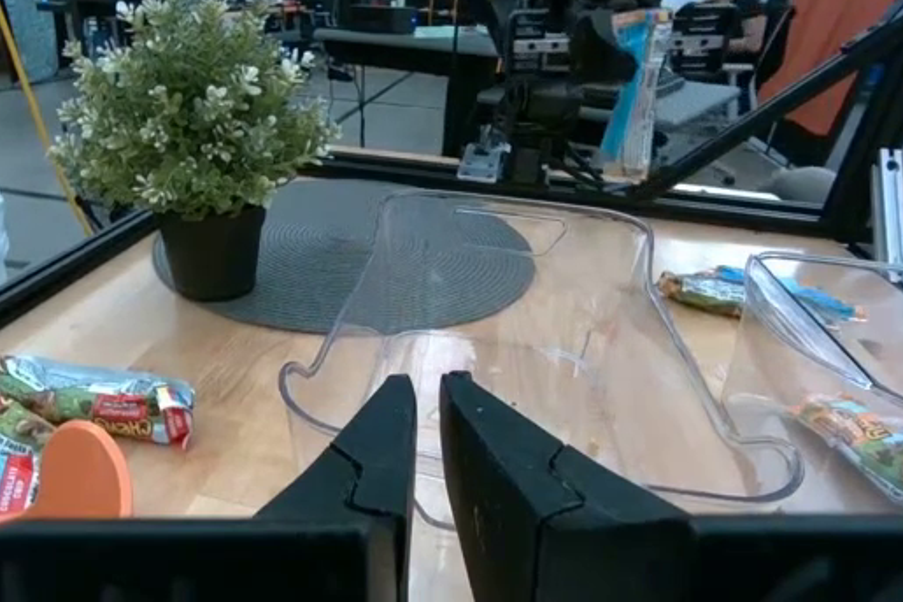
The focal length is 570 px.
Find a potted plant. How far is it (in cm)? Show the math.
Position in the image: (195, 129)
Opposite edges: (122, 204), (282, 51)
Size in pixels = √((282 - 122)² + (204 - 51)²) = 221 px
Physical size ≈ 14.7 cm
Distance from the camera = focal length · physical size / size in pixels = 570 · 14.7 / 221 = 37.9 cm
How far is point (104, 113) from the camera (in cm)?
35.5
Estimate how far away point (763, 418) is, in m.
0.363
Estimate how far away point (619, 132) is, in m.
0.458
